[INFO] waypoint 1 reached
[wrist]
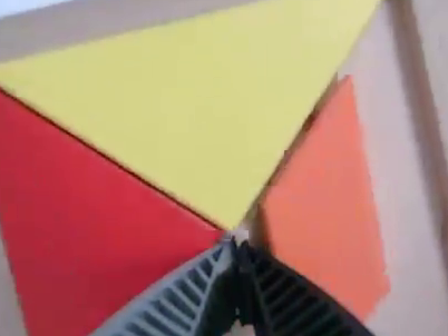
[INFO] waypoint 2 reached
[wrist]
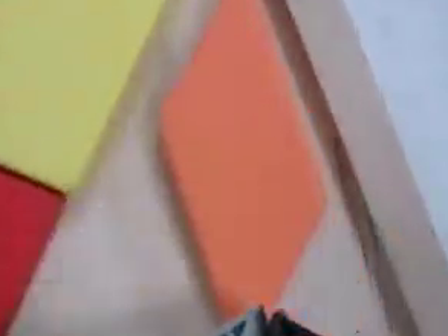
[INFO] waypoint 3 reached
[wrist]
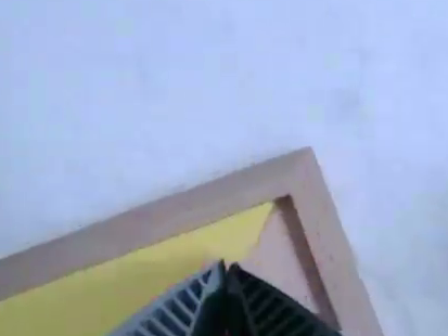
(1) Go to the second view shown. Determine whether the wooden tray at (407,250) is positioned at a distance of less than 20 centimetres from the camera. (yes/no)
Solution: yes
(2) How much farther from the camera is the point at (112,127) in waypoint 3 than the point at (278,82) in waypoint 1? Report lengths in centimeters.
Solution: 2.0 centimetres
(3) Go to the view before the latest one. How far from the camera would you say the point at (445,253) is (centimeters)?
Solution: 12.9 centimetres
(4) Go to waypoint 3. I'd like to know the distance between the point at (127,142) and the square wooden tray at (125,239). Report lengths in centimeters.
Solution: 2.6 centimetres
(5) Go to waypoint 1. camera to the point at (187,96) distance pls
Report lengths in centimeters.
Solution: 11.8 centimetres
